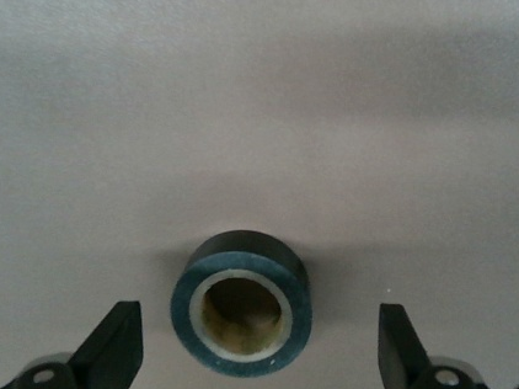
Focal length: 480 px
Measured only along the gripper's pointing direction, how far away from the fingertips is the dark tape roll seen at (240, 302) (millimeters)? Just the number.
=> 26
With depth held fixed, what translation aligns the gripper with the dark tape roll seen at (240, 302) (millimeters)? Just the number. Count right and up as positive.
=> -9, 3
